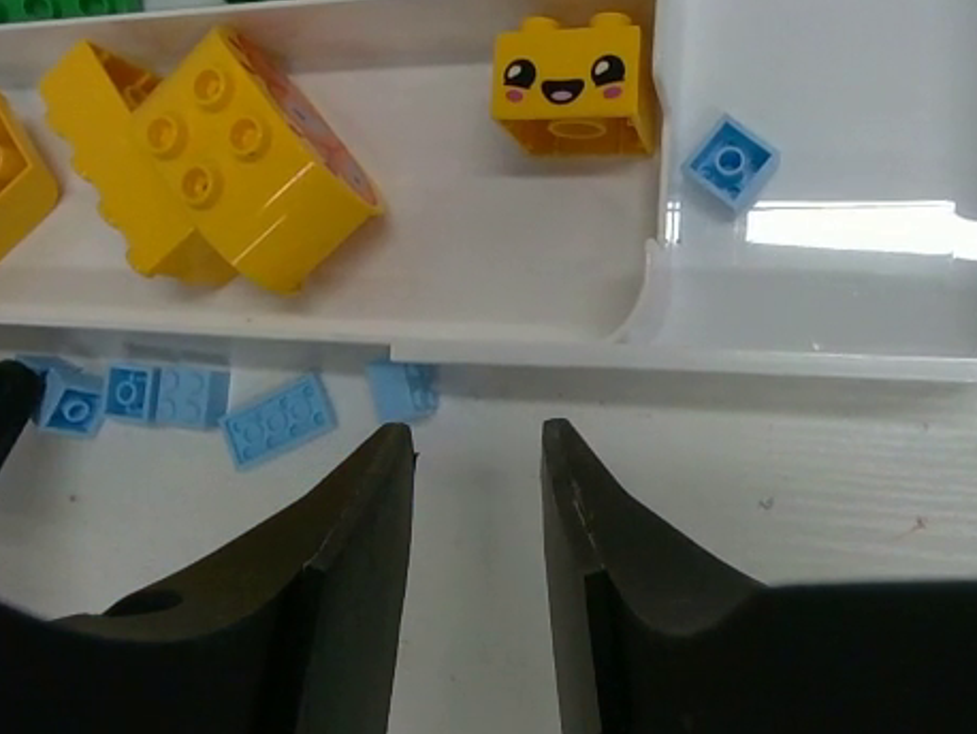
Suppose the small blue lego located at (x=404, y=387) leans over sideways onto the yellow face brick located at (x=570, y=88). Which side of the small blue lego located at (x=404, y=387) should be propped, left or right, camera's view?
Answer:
right
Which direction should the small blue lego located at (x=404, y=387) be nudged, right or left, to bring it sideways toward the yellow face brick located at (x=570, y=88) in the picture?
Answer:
right
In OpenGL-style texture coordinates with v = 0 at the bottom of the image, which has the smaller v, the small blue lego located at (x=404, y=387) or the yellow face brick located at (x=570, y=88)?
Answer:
the small blue lego
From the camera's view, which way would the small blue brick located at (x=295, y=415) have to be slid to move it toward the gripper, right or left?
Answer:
right
